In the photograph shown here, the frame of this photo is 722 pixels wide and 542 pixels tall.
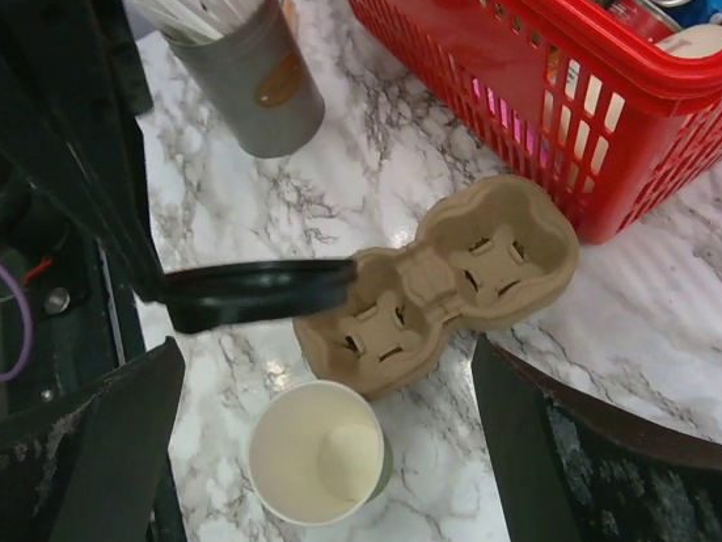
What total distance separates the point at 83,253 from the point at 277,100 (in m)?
0.280

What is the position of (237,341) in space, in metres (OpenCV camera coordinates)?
(-0.116, 0.067, 0.480)

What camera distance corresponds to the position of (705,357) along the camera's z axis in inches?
15.08

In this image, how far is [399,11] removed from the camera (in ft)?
1.469

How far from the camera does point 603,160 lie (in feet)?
1.020

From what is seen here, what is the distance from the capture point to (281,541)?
15.74 inches

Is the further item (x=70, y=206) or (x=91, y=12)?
(x=70, y=206)

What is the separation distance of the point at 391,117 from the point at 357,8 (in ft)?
0.417

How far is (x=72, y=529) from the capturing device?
0.288 ft

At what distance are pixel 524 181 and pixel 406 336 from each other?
149mm

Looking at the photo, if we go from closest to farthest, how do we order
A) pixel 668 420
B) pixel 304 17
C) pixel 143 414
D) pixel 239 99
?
pixel 143 414
pixel 668 420
pixel 239 99
pixel 304 17

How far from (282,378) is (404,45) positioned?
33.6cm

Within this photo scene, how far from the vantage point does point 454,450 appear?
398 mm

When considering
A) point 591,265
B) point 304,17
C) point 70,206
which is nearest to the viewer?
point 70,206

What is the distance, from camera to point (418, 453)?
15.87 inches

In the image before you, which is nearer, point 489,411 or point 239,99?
point 489,411

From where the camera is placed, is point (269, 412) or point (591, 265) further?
point (591, 265)

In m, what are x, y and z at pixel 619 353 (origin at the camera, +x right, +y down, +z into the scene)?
(0.199, 0.064, 0.398)

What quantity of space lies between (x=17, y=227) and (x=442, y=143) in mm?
444

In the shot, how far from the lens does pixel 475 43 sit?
1.174 ft

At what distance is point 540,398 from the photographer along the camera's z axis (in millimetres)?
101

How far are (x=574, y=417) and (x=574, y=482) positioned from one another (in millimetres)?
11

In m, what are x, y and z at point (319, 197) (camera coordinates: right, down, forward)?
(-0.043, -0.074, 0.522)
